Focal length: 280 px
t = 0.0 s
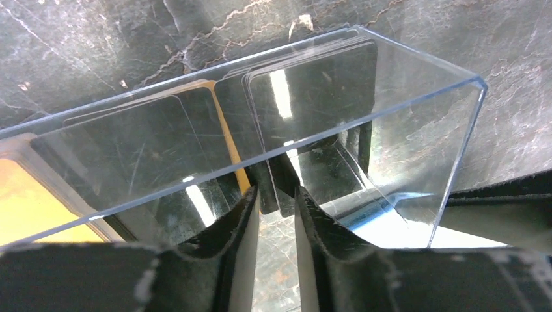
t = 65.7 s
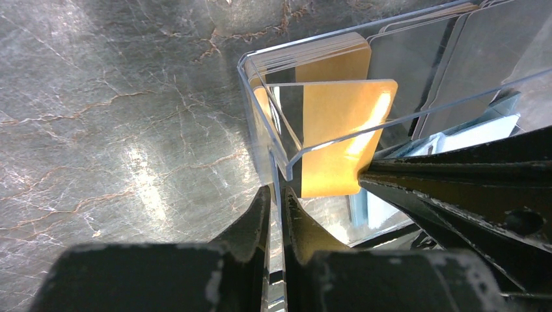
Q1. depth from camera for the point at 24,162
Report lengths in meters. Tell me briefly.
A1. It's about 0.119 meters away.

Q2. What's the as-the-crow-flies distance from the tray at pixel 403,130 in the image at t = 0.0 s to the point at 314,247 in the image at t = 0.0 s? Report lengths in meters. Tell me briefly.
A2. approx 0.124 meters

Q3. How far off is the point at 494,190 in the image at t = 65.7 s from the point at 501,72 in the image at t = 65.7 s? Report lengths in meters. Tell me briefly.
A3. approx 0.135 meters

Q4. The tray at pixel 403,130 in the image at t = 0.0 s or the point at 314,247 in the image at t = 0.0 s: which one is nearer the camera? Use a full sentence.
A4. The point at 314,247 in the image at t = 0.0 s is closest.

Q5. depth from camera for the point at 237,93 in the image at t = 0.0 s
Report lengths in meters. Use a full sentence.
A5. The point at 237,93 in the image at t = 0.0 s sits about 0.113 meters away.

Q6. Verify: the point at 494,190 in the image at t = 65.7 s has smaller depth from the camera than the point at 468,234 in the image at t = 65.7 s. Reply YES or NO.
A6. YES

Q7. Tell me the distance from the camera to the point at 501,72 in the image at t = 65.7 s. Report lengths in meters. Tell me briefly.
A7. Its depth is about 0.185 meters.

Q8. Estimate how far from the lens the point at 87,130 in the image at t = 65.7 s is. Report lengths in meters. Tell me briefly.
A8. Maybe 0.119 meters.

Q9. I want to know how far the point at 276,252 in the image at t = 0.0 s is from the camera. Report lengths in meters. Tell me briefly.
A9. 0.209 meters from the camera.

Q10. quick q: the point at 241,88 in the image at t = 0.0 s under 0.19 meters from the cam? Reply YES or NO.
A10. YES

